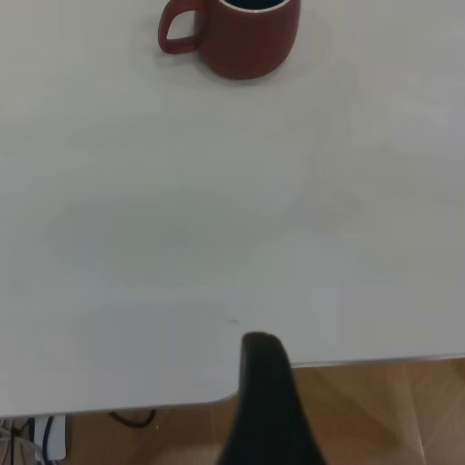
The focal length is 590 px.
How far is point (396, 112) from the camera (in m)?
0.545
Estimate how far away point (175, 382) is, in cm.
46.2
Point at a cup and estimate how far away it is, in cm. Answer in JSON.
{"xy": [243, 38], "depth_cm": 50.1}
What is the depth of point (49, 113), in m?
0.555
